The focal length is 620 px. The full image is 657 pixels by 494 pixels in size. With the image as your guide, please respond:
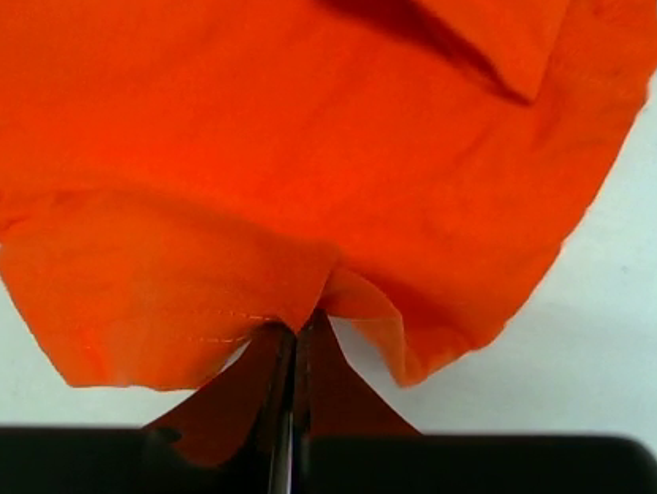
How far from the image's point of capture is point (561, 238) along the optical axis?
241mm

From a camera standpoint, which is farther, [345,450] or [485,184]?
[485,184]

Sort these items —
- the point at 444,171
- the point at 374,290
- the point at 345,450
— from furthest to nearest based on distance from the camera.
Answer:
the point at 444,171 → the point at 374,290 → the point at 345,450

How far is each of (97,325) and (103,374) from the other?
19 millimetres

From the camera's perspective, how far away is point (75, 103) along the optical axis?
0.845ft

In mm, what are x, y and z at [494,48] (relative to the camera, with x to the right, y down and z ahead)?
(62, -74, 230)

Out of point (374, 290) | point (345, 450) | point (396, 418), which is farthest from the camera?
point (374, 290)

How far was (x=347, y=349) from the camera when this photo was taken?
257 mm

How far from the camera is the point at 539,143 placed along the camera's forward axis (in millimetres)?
241

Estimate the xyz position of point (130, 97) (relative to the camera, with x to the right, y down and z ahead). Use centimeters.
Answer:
(-8.2, -6.2, 25.5)

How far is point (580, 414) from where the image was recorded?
25.2 cm

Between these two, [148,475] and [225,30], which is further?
[225,30]

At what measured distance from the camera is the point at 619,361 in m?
0.25

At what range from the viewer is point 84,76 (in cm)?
25.6

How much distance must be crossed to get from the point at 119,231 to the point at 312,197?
78mm

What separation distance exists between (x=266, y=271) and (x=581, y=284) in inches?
4.96

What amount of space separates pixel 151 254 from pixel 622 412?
0.20m

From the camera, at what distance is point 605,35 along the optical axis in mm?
238

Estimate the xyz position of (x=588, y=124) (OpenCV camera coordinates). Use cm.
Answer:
(9.9, -4.7, 23.7)

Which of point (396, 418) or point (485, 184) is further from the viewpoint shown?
point (485, 184)

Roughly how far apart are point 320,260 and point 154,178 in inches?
3.08

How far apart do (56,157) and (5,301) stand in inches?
2.67

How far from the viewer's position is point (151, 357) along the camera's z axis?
22.6 centimetres
